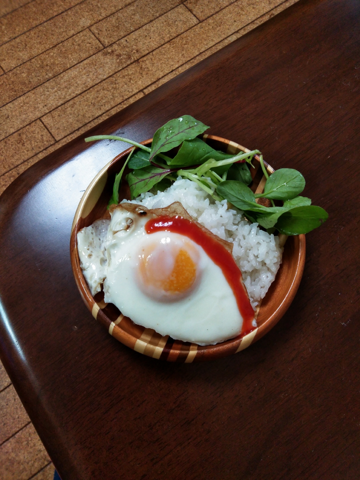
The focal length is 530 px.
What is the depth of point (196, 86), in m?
0.44
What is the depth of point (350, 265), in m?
0.40
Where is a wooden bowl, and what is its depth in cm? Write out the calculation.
Position in the image: (149, 336)
Endpoints: (72, 234), (285, 311)
Size in the image = √((285 - 72)² + (311 - 234)²) = 226 px
Real size ≈ 15.0 cm
Distance from the camera = focal length × real size / size in the image = 530 × 15.0 / 226 = 35.2 cm
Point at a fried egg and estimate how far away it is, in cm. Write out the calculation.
Position in the image: (167, 280)
Endpoints: (79, 233), (234, 336)
Size in the image = √((234 - 79)² + (336 - 233)²) = 186 px
Real size ≈ 12.4 cm
Distance from the camera = focal length × real size / size in the image = 530 × 12.4 / 186 = 35.3 cm
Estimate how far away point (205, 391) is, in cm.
37.2
